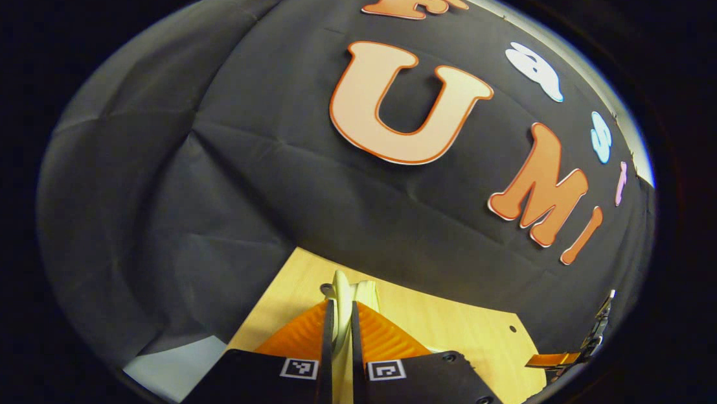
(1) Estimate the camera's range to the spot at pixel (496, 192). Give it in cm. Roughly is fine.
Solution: About 49 cm
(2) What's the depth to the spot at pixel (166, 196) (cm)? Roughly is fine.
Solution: About 38 cm
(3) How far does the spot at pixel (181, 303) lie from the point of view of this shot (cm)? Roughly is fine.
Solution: About 44 cm
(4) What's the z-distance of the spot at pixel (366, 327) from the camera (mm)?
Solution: About 99 mm
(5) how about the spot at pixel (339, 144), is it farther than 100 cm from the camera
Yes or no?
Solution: No
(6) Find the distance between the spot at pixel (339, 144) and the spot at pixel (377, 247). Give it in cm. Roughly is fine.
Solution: About 34 cm
